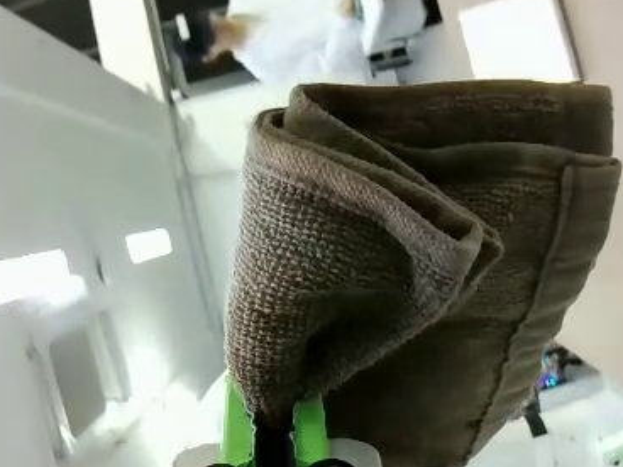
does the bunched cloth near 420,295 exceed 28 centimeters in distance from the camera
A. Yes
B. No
B

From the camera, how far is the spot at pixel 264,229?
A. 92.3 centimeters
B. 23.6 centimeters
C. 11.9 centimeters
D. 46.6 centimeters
C

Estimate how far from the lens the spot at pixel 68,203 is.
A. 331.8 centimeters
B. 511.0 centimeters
A

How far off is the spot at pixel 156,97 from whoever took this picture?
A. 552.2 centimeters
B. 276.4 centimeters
A

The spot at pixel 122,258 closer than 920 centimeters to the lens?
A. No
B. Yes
B

